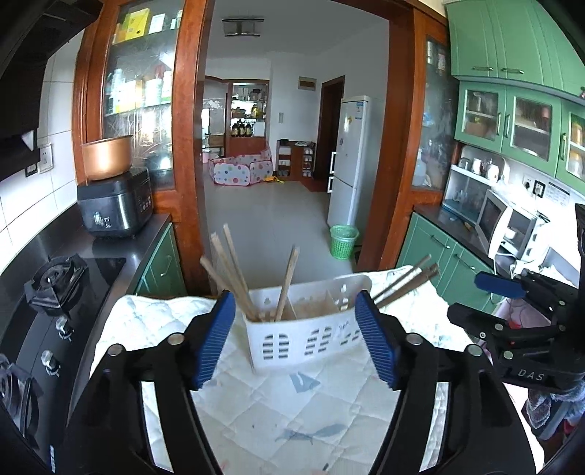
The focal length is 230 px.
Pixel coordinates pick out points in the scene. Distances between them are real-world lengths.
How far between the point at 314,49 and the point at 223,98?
2.128m

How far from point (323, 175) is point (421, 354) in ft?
14.239

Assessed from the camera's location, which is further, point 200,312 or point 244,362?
point 200,312

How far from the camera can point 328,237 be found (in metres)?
2.441

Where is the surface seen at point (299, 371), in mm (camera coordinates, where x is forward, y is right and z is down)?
(329, 8, 226)

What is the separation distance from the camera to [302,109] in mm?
3912

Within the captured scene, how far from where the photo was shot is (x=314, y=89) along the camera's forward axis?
373.6 centimetres

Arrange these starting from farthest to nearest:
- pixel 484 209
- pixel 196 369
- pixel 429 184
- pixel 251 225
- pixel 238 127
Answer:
1. pixel 238 127
2. pixel 251 225
3. pixel 429 184
4. pixel 484 209
5. pixel 196 369

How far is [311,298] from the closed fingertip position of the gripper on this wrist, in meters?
0.214

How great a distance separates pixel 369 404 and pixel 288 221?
8.163 ft

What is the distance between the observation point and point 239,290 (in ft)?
0.867

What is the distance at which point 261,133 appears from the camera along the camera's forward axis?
4.377m

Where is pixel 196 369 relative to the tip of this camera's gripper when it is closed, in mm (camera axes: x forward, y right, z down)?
(-68, -34, 11)

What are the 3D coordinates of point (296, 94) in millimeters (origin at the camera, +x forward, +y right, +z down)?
(3759, 38, -2764)

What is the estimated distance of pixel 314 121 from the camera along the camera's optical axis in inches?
159.15

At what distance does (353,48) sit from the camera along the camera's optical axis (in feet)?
7.734

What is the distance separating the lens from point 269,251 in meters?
2.105

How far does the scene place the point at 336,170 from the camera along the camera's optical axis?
225.6cm

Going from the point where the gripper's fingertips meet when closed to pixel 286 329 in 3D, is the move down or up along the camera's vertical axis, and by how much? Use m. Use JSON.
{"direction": "down", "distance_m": 0.081}

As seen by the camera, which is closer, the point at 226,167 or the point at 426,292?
the point at 426,292

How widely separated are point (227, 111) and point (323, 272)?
4043 millimetres

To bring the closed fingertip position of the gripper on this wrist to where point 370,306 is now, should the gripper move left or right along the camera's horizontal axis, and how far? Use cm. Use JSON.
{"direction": "right", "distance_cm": 3.8}

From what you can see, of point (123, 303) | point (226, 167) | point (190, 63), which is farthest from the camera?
point (226, 167)

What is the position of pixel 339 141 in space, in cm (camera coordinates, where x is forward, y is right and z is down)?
(214.9, 45.6, -97.6)

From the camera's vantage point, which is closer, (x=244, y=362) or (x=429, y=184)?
(x=244, y=362)

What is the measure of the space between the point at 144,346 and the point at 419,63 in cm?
161.0

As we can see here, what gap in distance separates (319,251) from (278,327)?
1935mm
